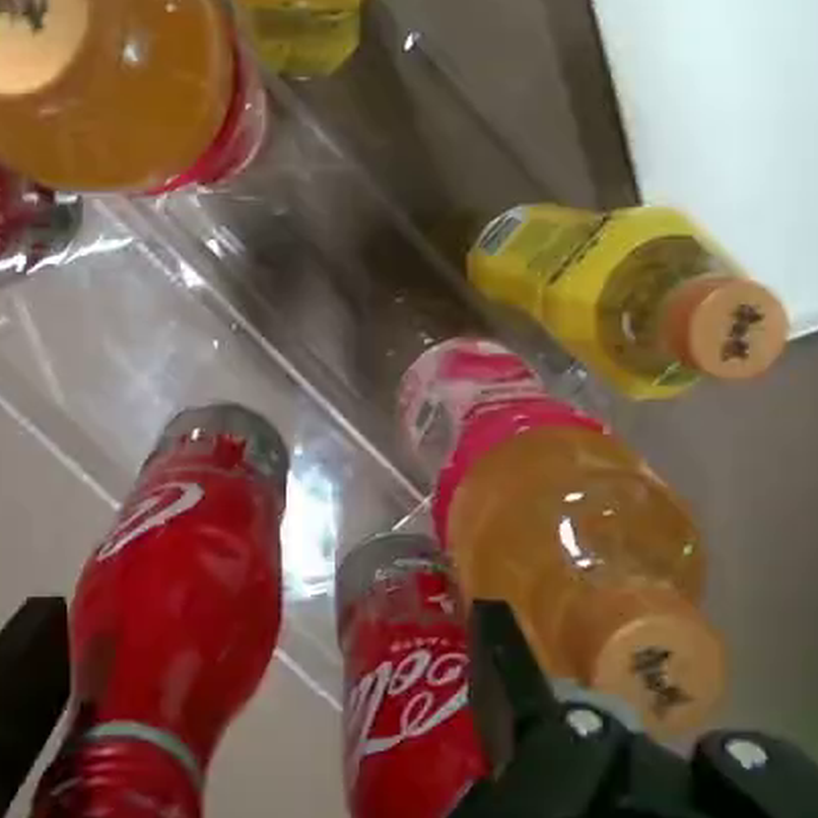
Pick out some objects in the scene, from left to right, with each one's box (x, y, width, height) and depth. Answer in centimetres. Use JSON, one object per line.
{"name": "orange juice bottle", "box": [400, 339, 325, 398], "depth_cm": 20.8}
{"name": "yellow bottle", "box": [467, 205, 323, 195], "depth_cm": 25.0}

